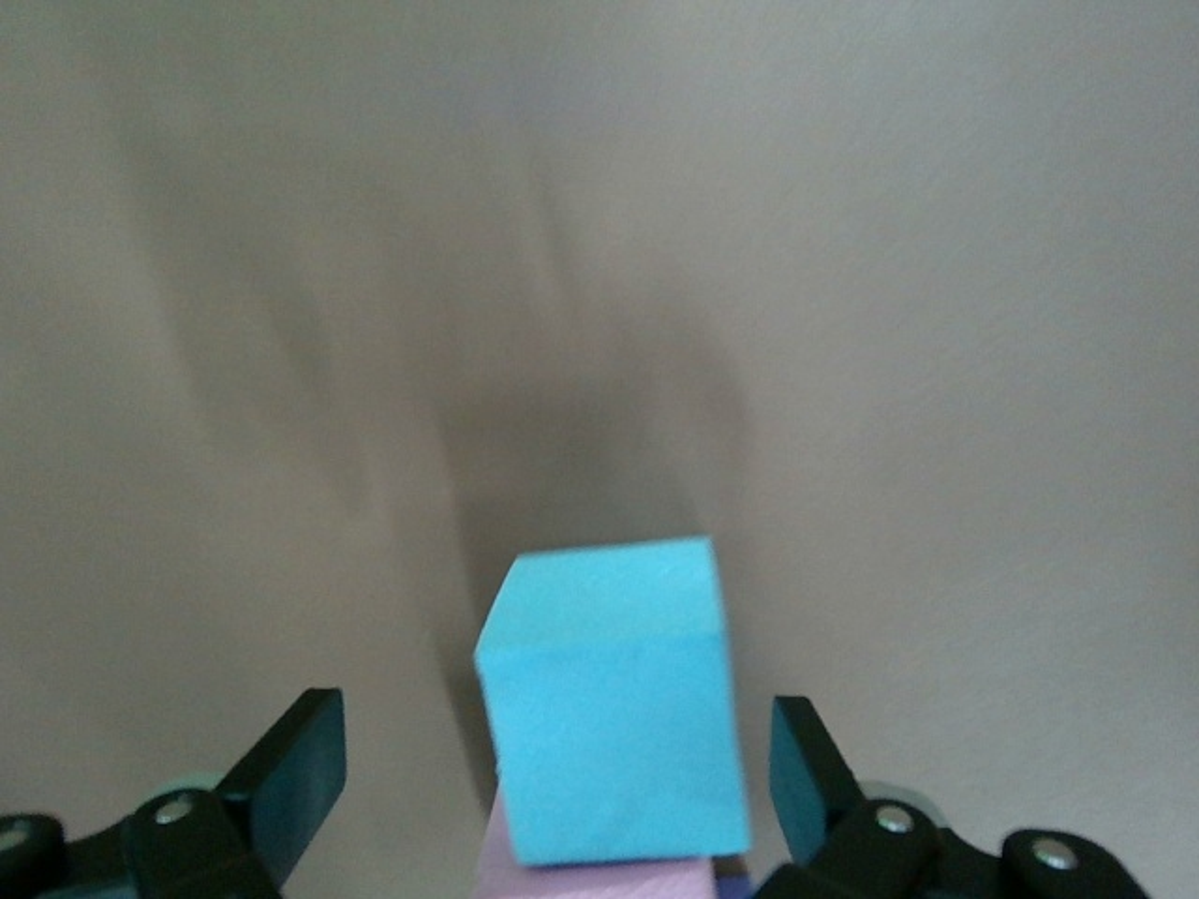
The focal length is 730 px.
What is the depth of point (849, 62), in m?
0.179
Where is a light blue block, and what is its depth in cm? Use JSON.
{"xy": [602, 656], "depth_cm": 16.3}
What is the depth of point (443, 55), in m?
0.192
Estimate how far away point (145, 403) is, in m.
0.235
